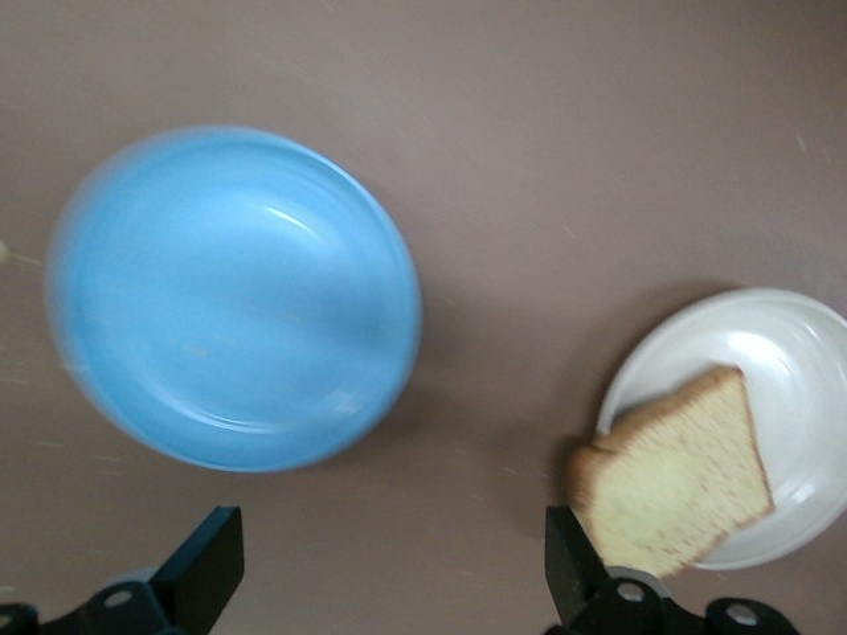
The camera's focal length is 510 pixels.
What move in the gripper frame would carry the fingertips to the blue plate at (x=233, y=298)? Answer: The fingertips will meet the blue plate at (x=233, y=298) after a gripper-frame move of 10.7 centimetres left, 6.4 centimetres up and 15.1 centimetres forward.
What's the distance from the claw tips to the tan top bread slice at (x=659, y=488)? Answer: Looks like 24.1 centimetres.
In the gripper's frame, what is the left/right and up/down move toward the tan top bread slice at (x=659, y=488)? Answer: The gripper should go 16.3 centimetres right and 6.2 centimetres down.
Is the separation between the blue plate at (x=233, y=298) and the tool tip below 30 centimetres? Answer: Yes
